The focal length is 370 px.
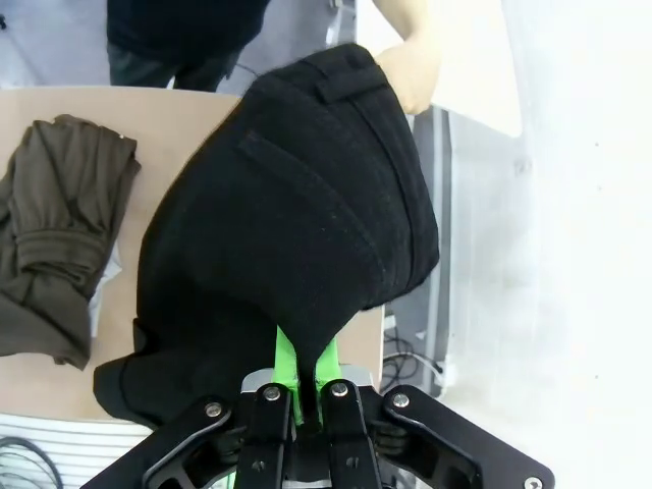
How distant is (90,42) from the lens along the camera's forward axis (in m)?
1.206

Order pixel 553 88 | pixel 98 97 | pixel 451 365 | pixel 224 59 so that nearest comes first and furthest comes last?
pixel 98 97, pixel 224 59, pixel 553 88, pixel 451 365

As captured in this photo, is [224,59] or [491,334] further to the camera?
[491,334]

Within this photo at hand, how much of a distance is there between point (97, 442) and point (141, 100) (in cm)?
71.9

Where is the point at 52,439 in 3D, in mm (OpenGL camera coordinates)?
(-609, -414, -588)

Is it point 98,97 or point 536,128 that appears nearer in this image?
point 98,97

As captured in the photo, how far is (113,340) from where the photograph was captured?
0.547m

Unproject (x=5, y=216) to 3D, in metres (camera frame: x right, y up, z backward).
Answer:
(-0.528, 0.062, -0.445)

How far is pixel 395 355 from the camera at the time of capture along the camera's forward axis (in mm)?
1847

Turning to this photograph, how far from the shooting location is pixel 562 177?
4.251 ft

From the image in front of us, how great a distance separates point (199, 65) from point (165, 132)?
0.295 m

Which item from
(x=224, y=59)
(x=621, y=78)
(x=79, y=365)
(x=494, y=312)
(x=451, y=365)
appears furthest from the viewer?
(x=451, y=365)

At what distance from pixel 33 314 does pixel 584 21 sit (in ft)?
6.577

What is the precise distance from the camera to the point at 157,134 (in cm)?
58.0

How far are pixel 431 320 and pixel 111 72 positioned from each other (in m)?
1.833

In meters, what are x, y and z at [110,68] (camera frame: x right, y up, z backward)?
(-0.534, 0.461, -0.731)

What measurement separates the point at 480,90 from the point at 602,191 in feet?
2.246

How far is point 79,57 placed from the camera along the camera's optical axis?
1.193 meters

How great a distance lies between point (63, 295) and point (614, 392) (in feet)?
5.354

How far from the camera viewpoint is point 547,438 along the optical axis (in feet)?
4.067

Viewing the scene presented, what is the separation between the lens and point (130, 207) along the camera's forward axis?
563mm

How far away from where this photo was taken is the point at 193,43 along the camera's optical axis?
0.639 meters

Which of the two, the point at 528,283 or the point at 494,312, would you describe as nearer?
the point at 528,283
